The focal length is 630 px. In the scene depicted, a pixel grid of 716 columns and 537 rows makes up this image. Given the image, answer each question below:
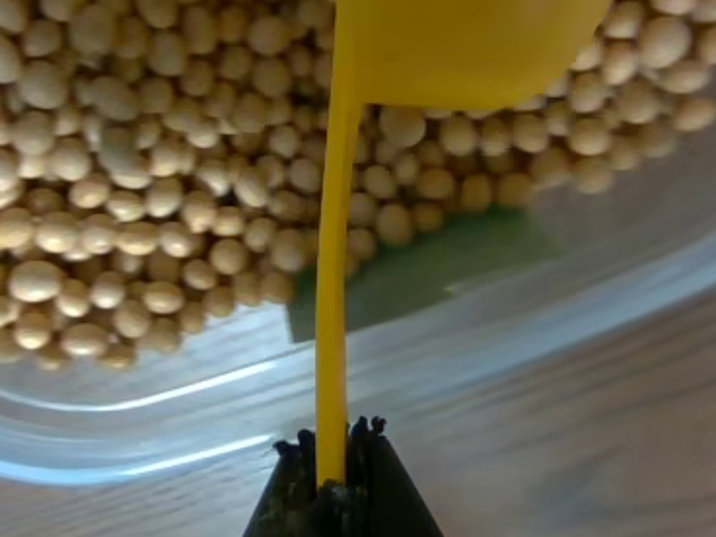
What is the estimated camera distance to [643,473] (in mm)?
238

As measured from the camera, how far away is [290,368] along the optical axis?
0.19m

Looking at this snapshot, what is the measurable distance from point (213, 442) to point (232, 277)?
103 mm

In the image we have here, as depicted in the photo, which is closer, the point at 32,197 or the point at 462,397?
the point at 32,197

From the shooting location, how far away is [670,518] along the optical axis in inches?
9.97

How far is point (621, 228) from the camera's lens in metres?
0.11

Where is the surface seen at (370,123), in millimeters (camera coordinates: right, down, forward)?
(2, -26, 114)

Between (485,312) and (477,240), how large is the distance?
0.050 feet

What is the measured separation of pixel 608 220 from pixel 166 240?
0.245 feet

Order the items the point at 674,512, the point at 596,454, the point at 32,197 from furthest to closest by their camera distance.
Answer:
the point at 674,512
the point at 596,454
the point at 32,197

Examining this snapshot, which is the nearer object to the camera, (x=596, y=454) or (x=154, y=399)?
(x=154, y=399)

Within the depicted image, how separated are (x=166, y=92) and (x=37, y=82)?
1.9 cm

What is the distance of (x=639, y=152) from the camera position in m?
0.11

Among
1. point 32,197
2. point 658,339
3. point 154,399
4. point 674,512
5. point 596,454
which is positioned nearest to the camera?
point 32,197

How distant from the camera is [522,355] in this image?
0.661 ft

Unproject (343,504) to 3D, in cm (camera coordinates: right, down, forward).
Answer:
(-0.2, 2.7, 7.3)

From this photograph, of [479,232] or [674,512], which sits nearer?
[479,232]

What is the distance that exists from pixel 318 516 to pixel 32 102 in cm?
6.8

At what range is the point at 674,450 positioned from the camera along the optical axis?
0.23 metres

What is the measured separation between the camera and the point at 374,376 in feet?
0.34

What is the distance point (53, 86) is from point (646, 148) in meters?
0.10

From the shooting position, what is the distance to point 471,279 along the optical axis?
0.11 m

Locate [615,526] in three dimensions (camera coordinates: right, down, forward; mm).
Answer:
(100, 100, 250)
